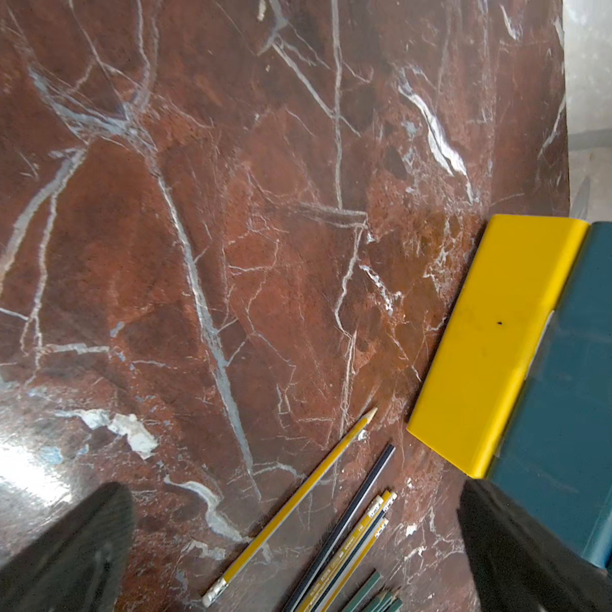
Query: Quick one: depth of the yellow pencil near 326,464?
Result: 269 mm
Query: Looking down from my wrist, is the yellow pencil near 326,464 off to my left? Reply YES or NO.
Result: NO
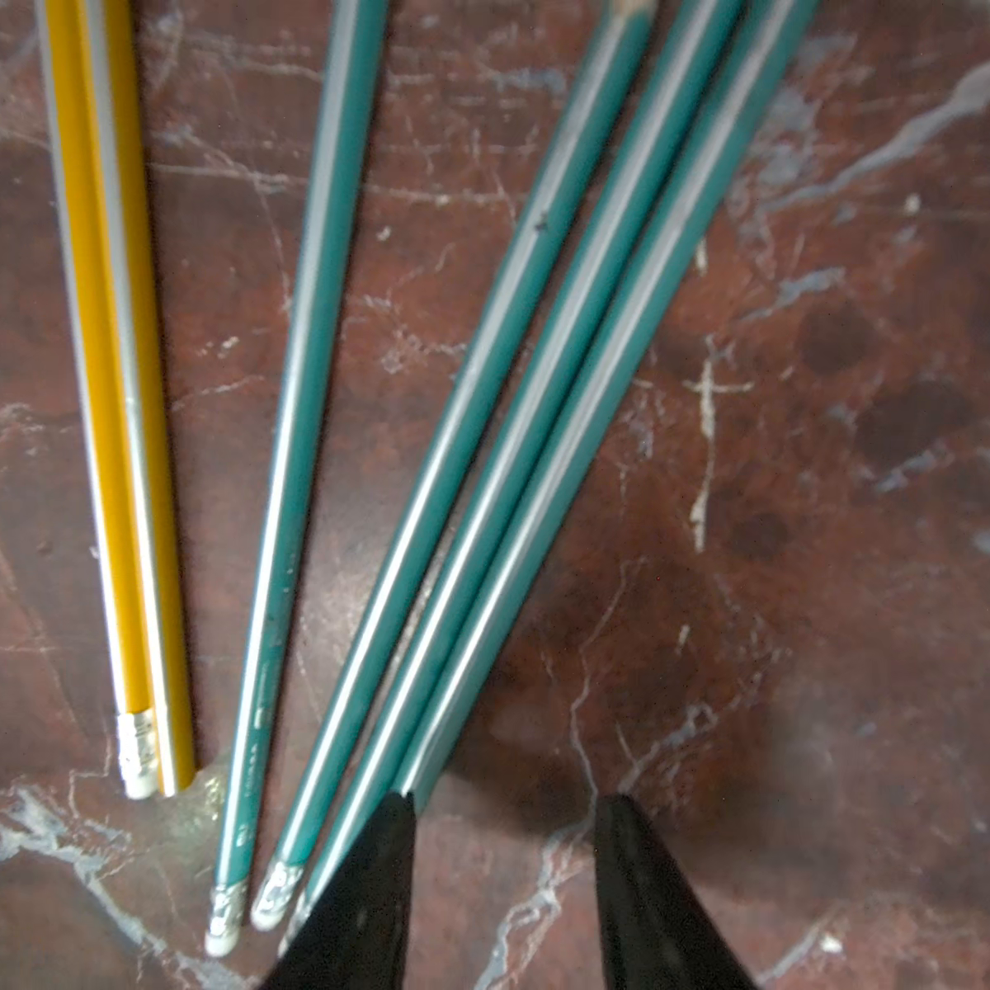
Query: Quick one: depth of the thin teal pencil near 629,214?
Result: 77 mm
Query: Looking down from my wrist, is the thin teal pencil near 629,214 off to my left? Reply YES or NO.
Result: NO
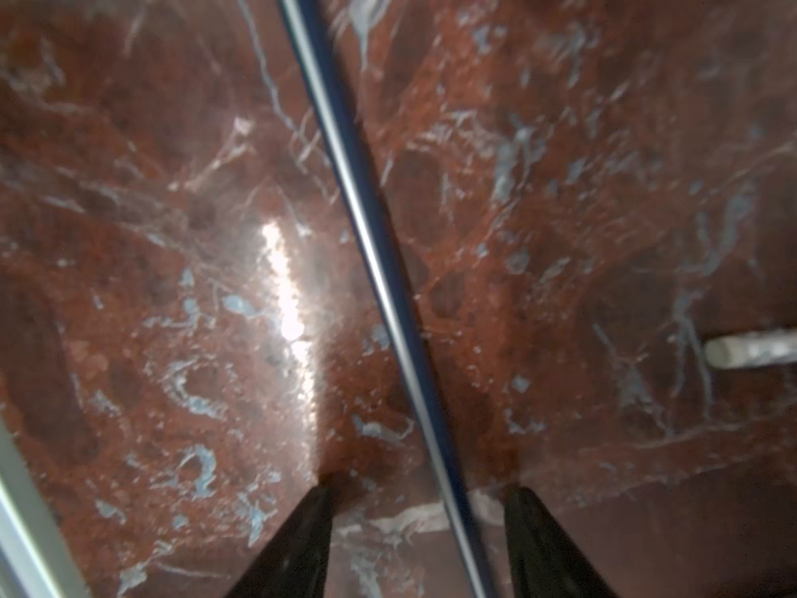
Query: Quick one: depth of the yellow pencil near 744,350?
Result: 81 mm
Query: Looking down from my wrist, is the yellow pencil near 744,350 off to my left? Reply YES or NO.
Result: NO
